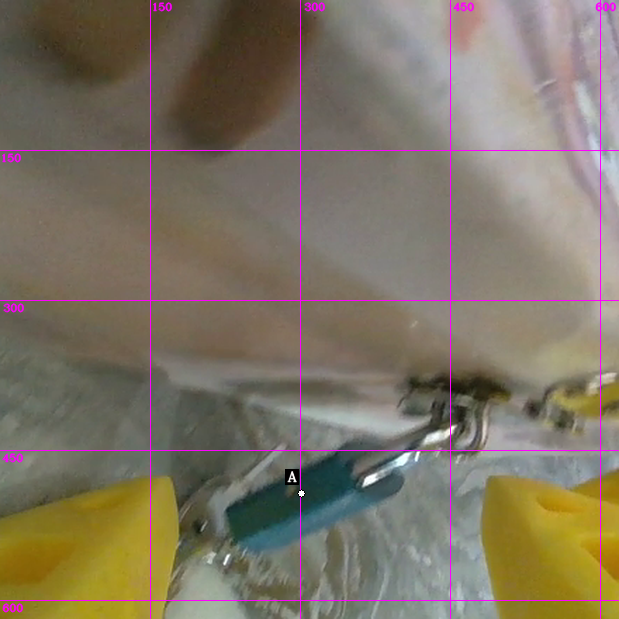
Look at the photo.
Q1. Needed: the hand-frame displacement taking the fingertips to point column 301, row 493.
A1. Left by 0.5 centimeters, up by 0.2 centimeters, forward by 0.1 centimeters

